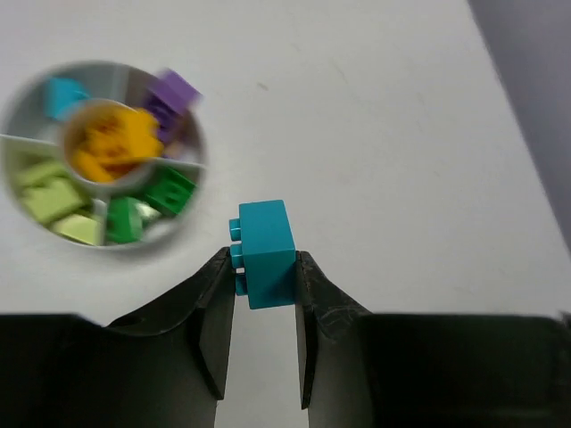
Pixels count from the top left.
- Is the width of the cyan brick near (266, 251) over 10 millimeters? Answer yes or no.
- yes
- Picture-wise, does getting the cyan brick near (266, 251) to the round white bowl near (192, 183) require moving it down or up?
- up
- Which way, closer to the camera or farther from it, must the round white bowl near (192, 183) be carried to arrive at the cyan brick near (266, 251)?
- closer
- State which way the round white bowl near (192, 183) must move sideways for it to be horizontally centred in the photo.
- right
